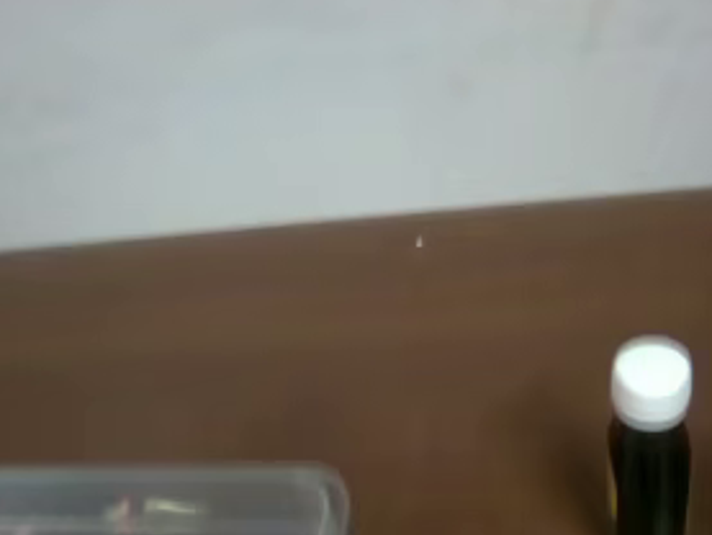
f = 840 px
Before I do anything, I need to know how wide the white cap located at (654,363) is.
3 cm.
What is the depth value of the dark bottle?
33 cm.
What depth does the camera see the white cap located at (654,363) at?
32 cm.
